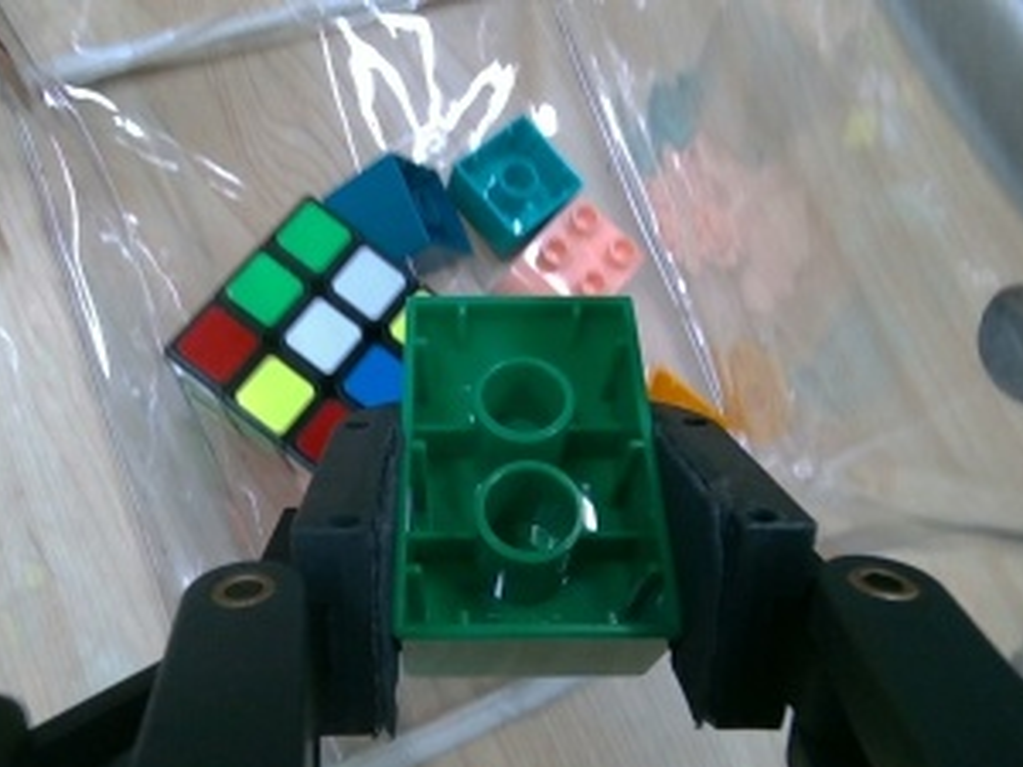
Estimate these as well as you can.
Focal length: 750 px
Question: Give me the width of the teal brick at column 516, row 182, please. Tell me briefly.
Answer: About 3.6 cm across.

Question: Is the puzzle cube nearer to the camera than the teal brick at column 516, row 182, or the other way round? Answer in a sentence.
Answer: It's the puzzle cube.

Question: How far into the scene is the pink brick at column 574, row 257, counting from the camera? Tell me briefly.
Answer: Estimated at 24.3 cm.

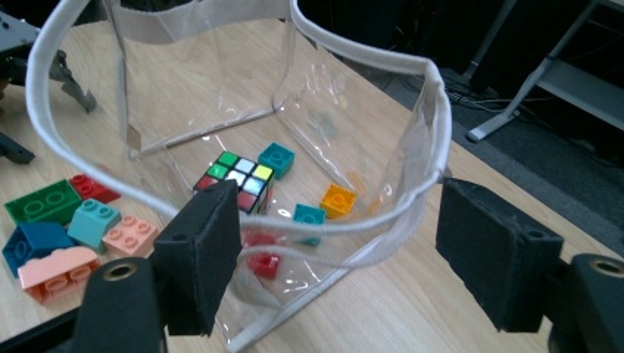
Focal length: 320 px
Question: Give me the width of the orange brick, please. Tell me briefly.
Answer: About 3.4 cm across.

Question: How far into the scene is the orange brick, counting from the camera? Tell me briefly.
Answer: Estimated at 35.3 cm.

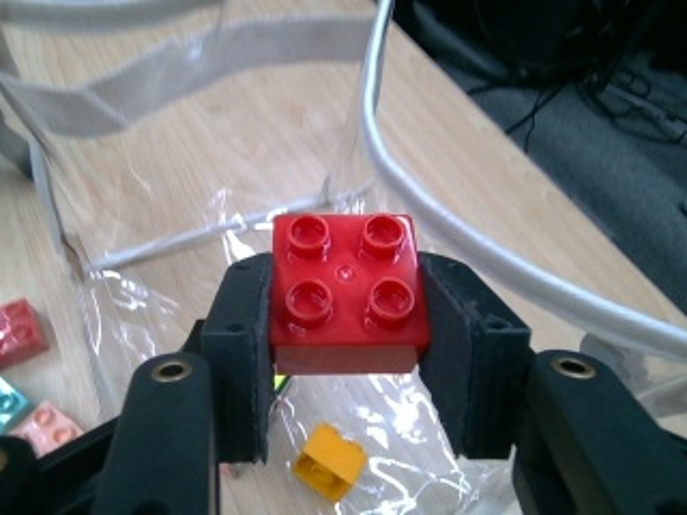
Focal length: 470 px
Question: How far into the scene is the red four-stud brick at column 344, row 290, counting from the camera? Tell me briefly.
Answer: Estimated at 9.7 cm.

